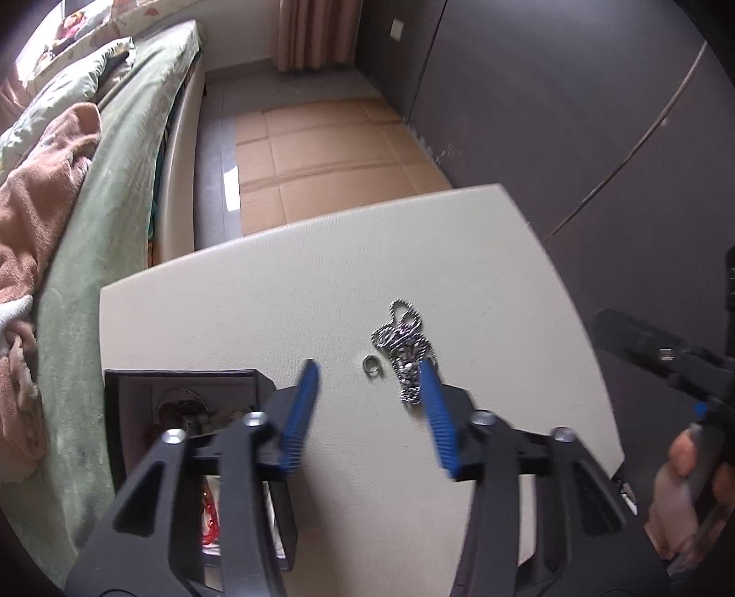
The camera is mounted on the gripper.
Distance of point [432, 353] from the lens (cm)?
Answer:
20.6 cm
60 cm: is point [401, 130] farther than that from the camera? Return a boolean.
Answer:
true
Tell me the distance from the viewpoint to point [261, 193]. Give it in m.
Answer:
0.790 m
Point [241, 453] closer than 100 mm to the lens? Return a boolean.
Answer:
true
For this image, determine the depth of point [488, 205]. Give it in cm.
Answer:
27.4 cm
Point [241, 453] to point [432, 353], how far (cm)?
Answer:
16.6 cm
